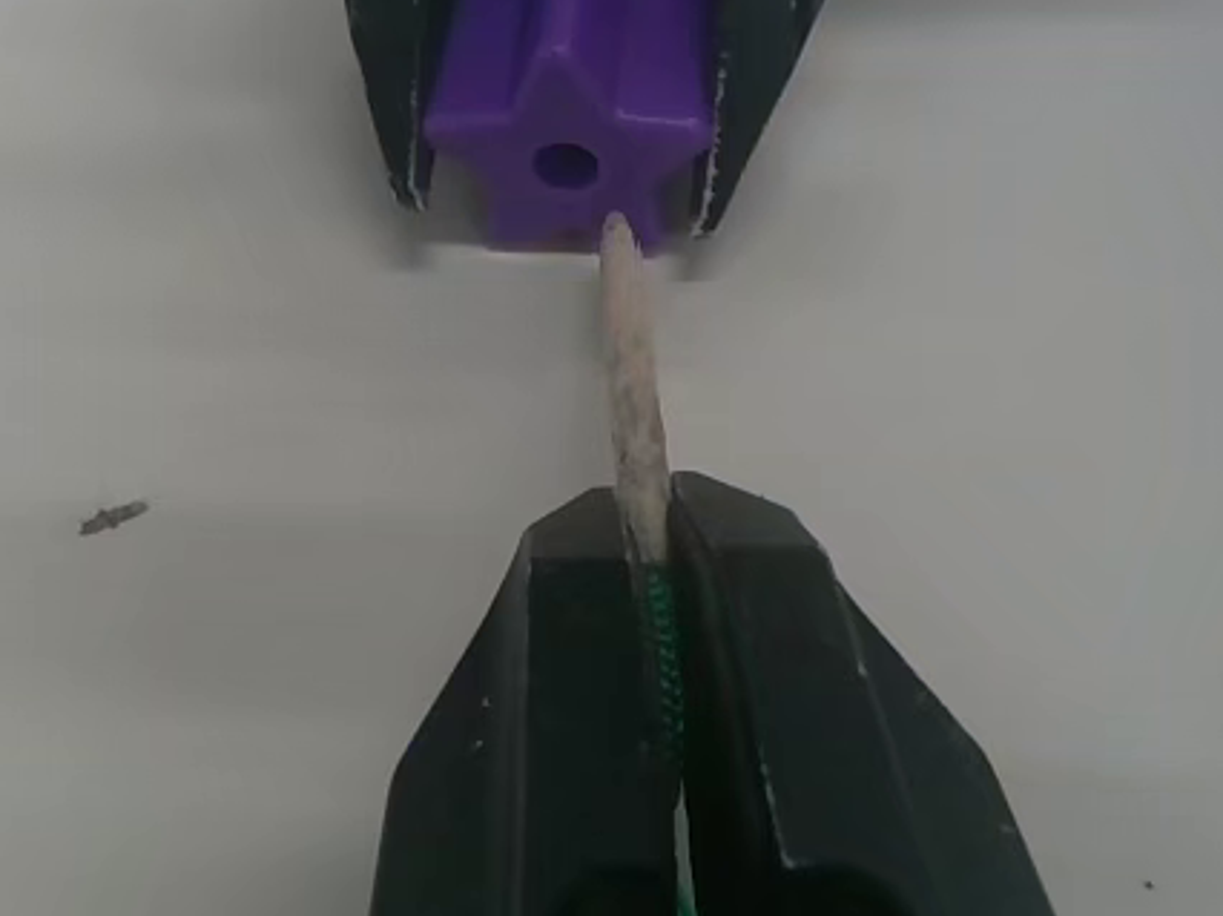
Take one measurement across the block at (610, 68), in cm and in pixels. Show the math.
Physical size ≈ 3.2 cm
Edges: (443, 68), (710, 68)
Size in the image = 710 - 443 = 267 px
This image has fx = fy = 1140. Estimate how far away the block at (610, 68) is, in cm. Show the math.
Distance = focal length · physical size / size in the image = 1140 · 3.2 / 267 = 13.7 cm
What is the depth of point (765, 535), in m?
0.078
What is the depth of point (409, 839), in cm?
6.3
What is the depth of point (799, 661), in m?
0.067
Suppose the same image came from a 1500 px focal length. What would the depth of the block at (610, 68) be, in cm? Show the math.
Distance = focal length · physical size / size in the image = 1500 · 3.2 / 267 = 18.0 cm
